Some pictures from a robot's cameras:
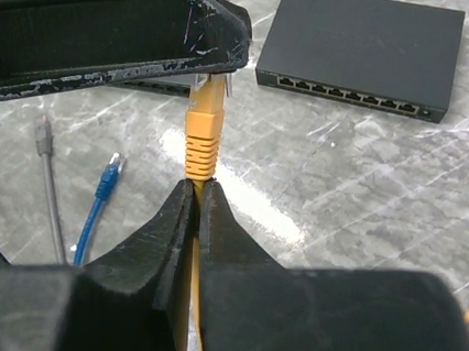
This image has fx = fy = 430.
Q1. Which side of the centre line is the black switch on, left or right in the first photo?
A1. Right

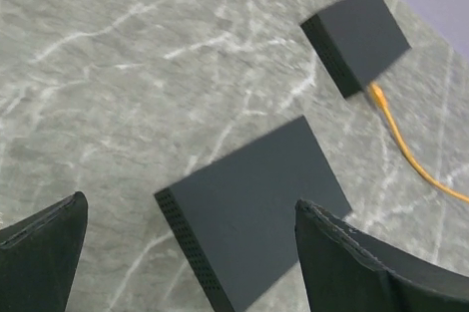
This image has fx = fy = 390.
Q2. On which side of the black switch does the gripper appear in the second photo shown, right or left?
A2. Left

